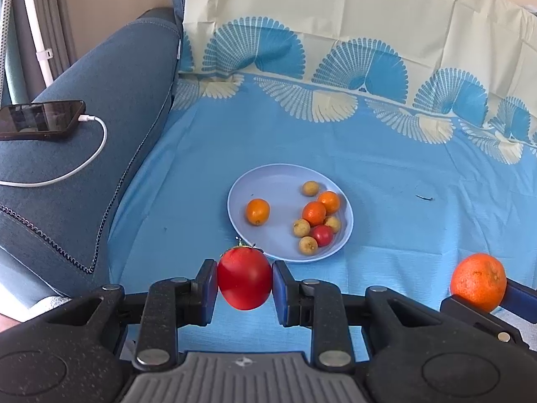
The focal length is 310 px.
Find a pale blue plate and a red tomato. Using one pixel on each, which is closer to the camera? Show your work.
Pale blue plate: at (276, 183), depth ~ 52.3 cm
Red tomato: at (244, 270), depth ~ 14.1 cm
Depths: 14.1 < 52.3
Closer: red tomato
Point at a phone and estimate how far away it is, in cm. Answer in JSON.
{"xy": [52, 120], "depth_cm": 34.0}
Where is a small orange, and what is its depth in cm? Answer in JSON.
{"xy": [479, 277], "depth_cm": 12.6}
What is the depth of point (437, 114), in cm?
73.7
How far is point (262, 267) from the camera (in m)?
0.143
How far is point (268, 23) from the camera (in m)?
0.667
